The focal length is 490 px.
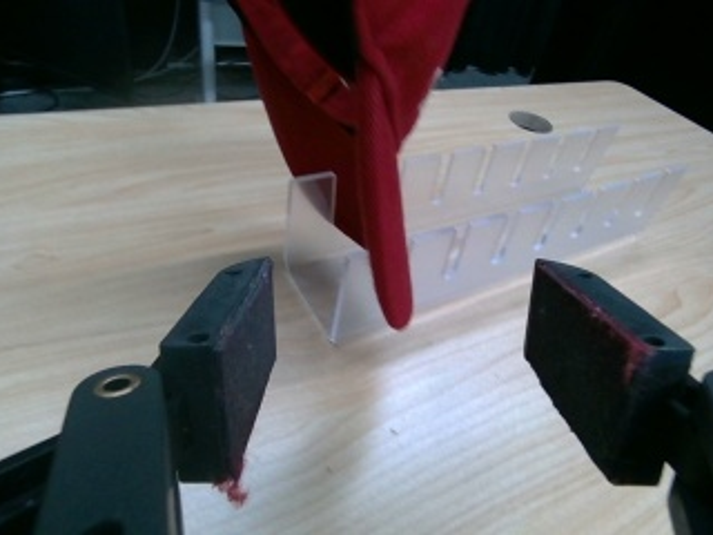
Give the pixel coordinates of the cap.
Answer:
(364, 123)

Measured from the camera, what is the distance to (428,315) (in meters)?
0.346

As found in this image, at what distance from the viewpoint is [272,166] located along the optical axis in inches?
17.50

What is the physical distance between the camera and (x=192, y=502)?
23.9 cm

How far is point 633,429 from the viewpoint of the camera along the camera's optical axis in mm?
74

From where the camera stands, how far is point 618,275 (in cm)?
40.8

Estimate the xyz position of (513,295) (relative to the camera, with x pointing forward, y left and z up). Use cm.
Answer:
(37.0, -12.0, -2.1)

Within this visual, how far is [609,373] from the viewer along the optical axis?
0.078m

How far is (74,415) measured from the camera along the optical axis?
2.39 inches

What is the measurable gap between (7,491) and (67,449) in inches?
0.52

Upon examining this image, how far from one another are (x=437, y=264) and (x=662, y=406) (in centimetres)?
23.2

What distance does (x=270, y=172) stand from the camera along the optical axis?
436 millimetres

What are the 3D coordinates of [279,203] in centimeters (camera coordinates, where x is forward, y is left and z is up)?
(40.5, 6.4, 5.3)
